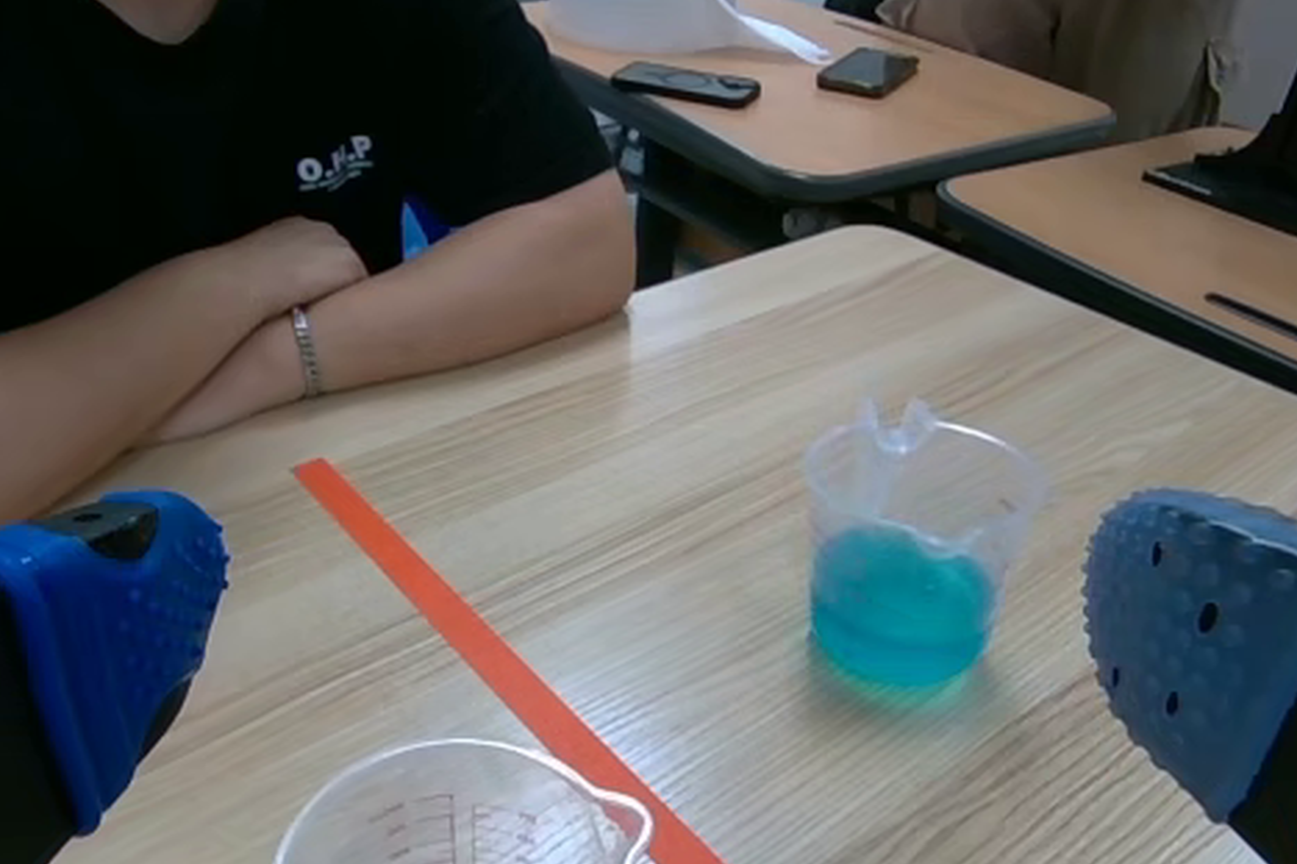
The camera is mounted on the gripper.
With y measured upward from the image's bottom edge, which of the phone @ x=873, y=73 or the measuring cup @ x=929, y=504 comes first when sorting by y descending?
the phone
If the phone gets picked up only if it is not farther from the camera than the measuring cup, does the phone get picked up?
no
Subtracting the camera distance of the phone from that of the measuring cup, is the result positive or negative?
negative
